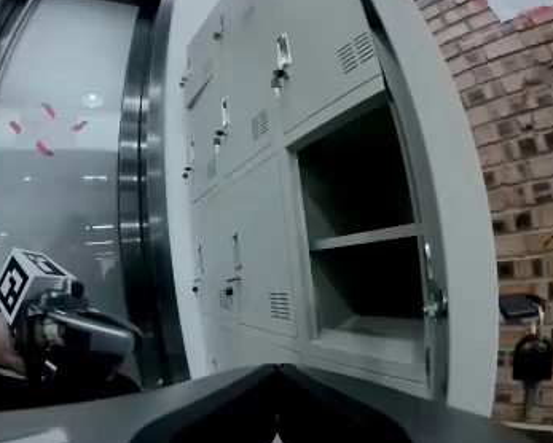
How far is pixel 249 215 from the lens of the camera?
634mm

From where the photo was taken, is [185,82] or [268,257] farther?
[185,82]

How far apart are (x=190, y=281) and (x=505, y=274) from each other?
1069mm

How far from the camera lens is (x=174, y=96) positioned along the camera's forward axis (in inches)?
42.91

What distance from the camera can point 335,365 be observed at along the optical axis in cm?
39.3

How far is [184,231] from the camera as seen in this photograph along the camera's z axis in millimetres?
972

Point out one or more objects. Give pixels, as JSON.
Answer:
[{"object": "door", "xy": [423, 193]}, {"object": "padlock", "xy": [529, 354]}]

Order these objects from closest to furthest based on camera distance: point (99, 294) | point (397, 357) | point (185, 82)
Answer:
point (397, 357), point (99, 294), point (185, 82)

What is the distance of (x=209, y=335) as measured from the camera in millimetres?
855

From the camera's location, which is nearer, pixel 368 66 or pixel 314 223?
pixel 368 66

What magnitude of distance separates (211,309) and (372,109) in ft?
2.628

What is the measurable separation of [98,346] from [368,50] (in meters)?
0.568

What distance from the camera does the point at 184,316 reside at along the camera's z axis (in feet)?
2.904

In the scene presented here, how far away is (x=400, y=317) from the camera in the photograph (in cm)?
49.4

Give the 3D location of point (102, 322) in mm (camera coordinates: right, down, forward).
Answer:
(-203, 111, 229)

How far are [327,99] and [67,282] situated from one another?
504mm

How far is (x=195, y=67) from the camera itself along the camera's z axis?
1022 mm

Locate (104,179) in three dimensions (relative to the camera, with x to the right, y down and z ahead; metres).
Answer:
(-0.809, -0.219, 1.013)
